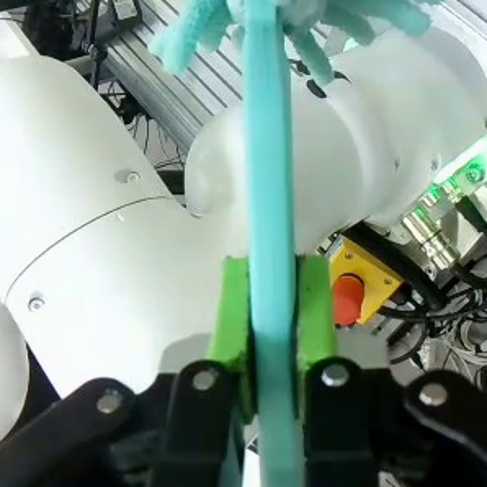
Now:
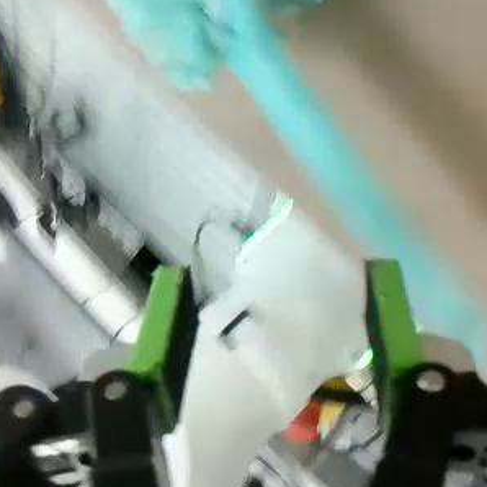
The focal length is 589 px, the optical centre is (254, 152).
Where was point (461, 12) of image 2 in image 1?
out of view
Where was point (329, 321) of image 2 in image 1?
[413, 111]
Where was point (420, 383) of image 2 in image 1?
on the gripper
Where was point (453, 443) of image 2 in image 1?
on the gripper
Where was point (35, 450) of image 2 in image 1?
on the gripper
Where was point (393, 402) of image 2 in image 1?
on the gripper
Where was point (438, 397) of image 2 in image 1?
on the gripper
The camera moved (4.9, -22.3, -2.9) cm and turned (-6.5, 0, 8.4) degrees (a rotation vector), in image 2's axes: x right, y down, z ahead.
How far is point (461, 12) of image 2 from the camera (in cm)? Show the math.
In image 1: out of view, so can't triangulate
Estimated depth: about 20.7 cm
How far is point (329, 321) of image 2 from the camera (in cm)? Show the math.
In image 1: (413, 111)
Lens distortion: too large to triangulate
Estimated depth: about 43.9 cm
